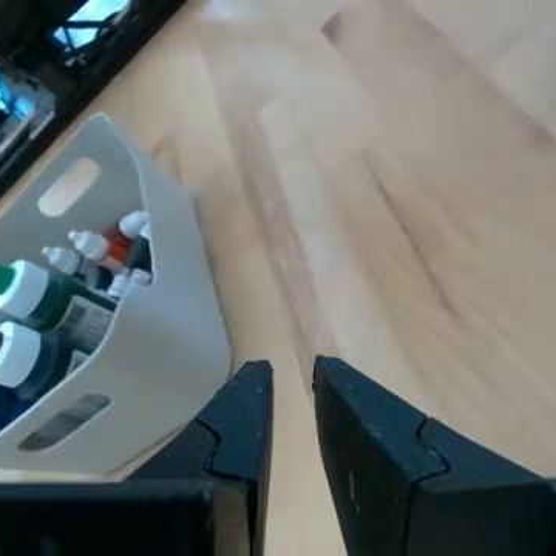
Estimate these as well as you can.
> Is the robot's tool lined up with the tray located at (149, 334), allowing 3cm of error?
no
> In this picture, how far from the camera is the tray located at (149, 334), in centimeters?
Depth: 21.3cm.
